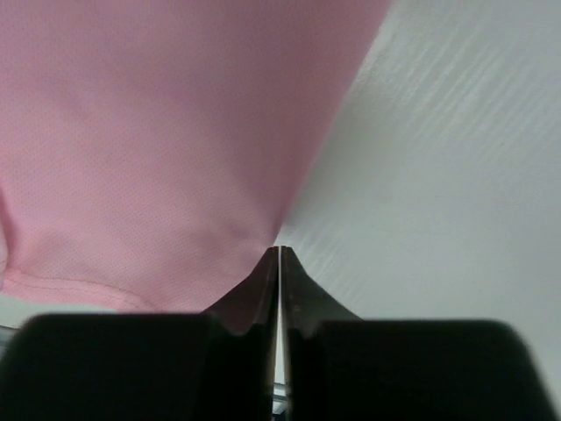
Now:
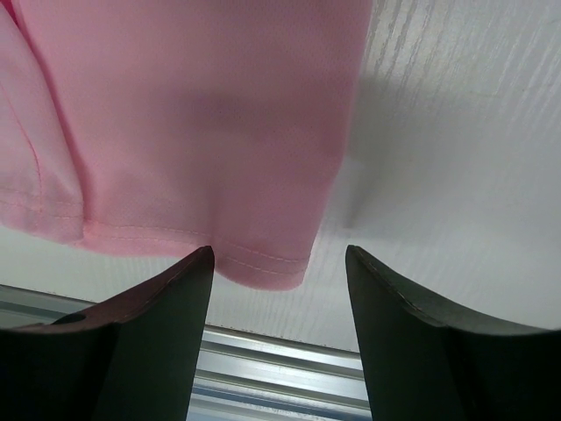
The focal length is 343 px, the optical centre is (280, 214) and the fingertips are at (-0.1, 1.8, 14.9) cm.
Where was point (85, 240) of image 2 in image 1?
[3, 287]
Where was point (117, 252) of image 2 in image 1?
[38, 300]
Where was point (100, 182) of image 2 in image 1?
[28, 236]
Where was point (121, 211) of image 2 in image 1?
[48, 265]
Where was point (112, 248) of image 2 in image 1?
[33, 296]
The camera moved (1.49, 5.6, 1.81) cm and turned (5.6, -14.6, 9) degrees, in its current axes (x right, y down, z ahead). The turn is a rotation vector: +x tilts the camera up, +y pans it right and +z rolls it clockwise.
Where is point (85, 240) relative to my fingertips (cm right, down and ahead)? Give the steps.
In image 1: (3, 287)
Lens distortion: small
With the camera's turn undone = (3, 287) rotated by (-5.6, 14.6, -9) degrees = (134, 341)
Disparity in y = 341 - 240 = 101 px
Pixels from centre = 341 - 214 = 127 px
Depth = (focal length * move down - pixels from centre * move ahead) / disparity = (343 * 5.6 - 127 * 1.81) / 101 = (1920.8 - 229.87) / 101 = 1690.93 / 101 = 16.7 cm
Right of the camera = (x - centre x) * depth / focal length = (85 - 280) * 16.7 / 343 = -9.5 cm
Down from the camera = (y - centre y) * depth / focal length = (240 - 214) * 16.7 / 343 = 1.3 cm
Offset = (right, down, depth) - fingertips = (-9.5, 1.3, 16.7) - (-0.1, 1.8, 14.9) = (-9.4, -0.5, 1.8) cm
Between the fingers? no
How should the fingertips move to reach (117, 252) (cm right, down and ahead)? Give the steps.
In image 1: (38, 300)
Lens distortion: small
With the camera's turn undone = (38, 300) rotated by (-5.6, 14.6, -9) degrees = (162, 351)
Disparity in y = 351 - 252 = 99 px
Pixels from centre = 351 - 214 = 137 px
Depth = (focal length * move down - pixels from centre * move ahead) / disparity = (343 * 5.6 - 137 * 1.81) / 99 = (1920.8 - 247.97) / 99 = 1672.83 / 99 = 16.9 cm
Right of the camera = (x - centre x) * depth / focal length = (117 - 280) * 16.9 / 343 = -8.0 cm
Down from the camera = (y - centre y) * depth / focal length = (252 - 214) * 16.9 / 343 = 1.9 cm
Offset = (right, down, depth) - fingertips = (-8.0, 1.9, 16.9) - (-0.1, 1.8, 14.9) = (-7.9, 0.1, 2.0) cm
Between the fingers? no
